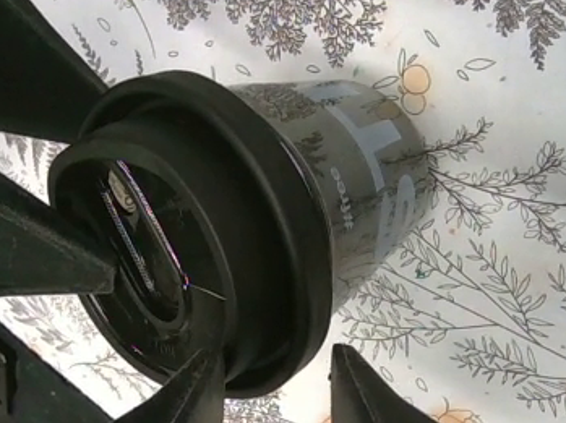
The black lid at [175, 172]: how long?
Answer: About 81 millimeters.
